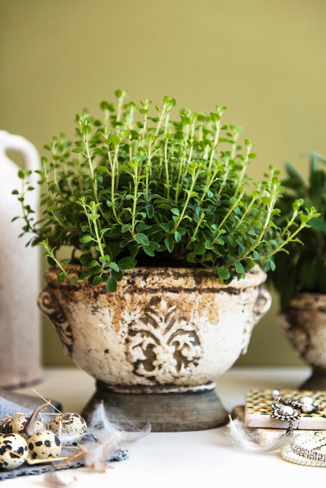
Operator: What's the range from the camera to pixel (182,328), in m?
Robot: Pixel (182,328) sits about 0.686 m away.
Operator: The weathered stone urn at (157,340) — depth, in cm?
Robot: It's about 68.7 cm away.
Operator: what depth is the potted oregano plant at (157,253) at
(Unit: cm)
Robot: Depth: 71.9 cm.
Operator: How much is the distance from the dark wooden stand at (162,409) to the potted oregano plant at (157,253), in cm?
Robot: I get 14.0 cm.
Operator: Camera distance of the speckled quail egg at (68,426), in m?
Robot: About 0.653 m from the camera.
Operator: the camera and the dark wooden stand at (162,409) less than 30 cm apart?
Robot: No.
